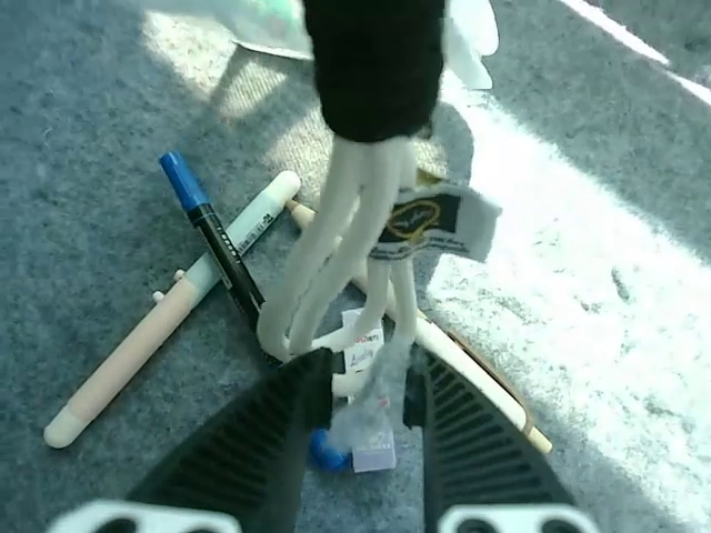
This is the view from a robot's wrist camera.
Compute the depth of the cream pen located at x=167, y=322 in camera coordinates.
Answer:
Maybe 7.9 inches.
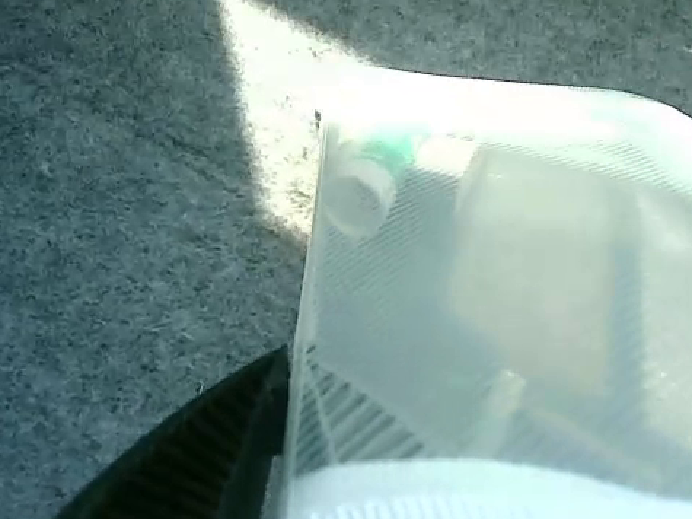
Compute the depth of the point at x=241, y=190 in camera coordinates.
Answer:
Maybe 10.1 inches.
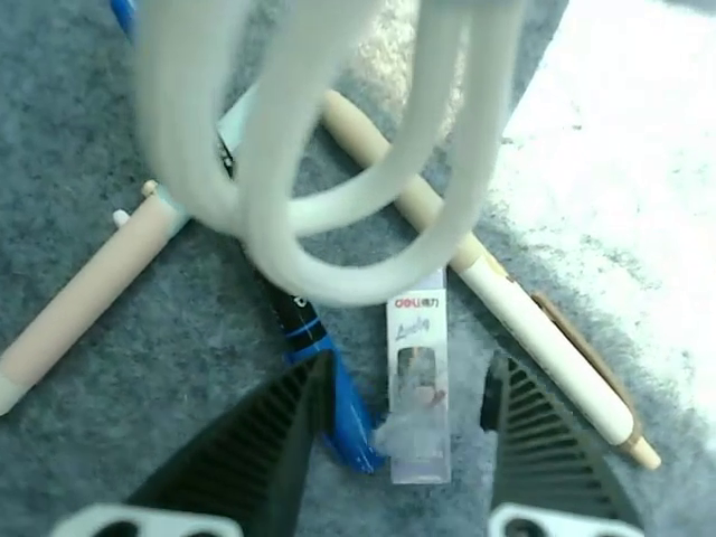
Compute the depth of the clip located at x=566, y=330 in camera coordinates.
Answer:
Maybe 5.8 inches.
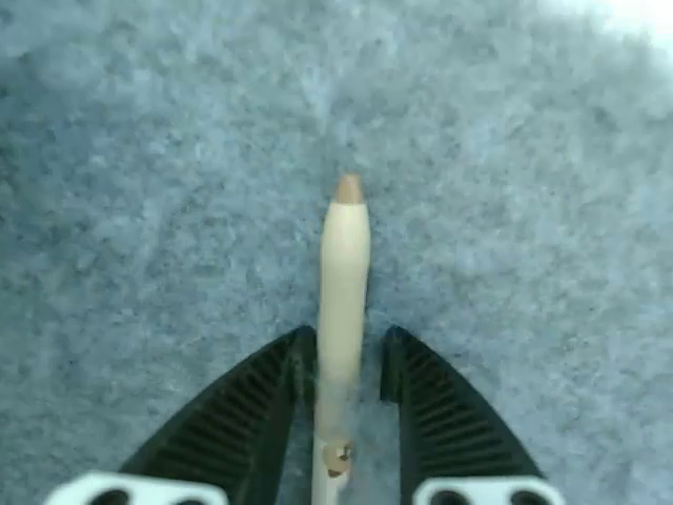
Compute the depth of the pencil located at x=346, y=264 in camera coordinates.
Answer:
Maybe 3.9 inches.
